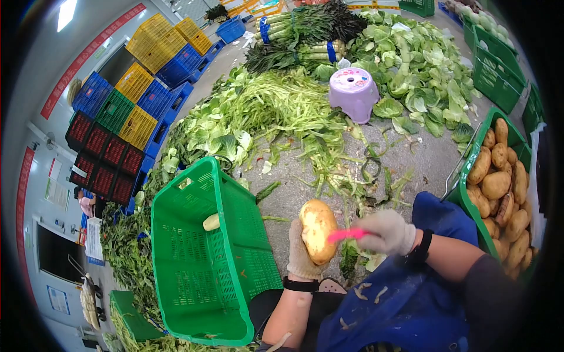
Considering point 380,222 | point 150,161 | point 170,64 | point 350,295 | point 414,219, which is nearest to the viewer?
point 380,222

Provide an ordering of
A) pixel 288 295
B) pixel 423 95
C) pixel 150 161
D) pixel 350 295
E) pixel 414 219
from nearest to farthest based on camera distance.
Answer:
pixel 288 295 < pixel 350 295 < pixel 414 219 < pixel 423 95 < pixel 150 161

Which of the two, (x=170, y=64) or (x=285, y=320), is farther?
(x=170, y=64)

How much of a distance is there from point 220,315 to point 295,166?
0.905 m

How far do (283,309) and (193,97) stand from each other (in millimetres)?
2425

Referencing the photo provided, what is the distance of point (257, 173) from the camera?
101.8 centimetres

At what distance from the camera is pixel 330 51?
91.6 cm

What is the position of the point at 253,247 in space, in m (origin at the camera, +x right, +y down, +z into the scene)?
(-0.083, 0.280, 0.629)

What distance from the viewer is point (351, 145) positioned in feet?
2.736

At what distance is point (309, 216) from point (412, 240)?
20.7cm

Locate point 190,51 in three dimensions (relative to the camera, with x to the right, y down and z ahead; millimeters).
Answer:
(-1334, -1881, 2103)

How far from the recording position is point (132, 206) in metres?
1.519

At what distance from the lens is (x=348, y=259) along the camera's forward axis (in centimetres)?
62.2

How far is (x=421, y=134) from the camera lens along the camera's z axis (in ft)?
2.215

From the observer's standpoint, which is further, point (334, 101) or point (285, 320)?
point (334, 101)

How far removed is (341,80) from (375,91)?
190mm

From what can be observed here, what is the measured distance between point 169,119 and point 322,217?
2323 mm

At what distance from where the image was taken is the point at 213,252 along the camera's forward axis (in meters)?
0.921

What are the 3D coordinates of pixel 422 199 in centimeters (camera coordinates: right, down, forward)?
(49.3, 9.1, 45.7)

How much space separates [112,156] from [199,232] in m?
1.400

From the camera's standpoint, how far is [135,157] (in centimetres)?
155.3

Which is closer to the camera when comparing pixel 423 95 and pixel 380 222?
pixel 380 222

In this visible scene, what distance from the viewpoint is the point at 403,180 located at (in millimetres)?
654
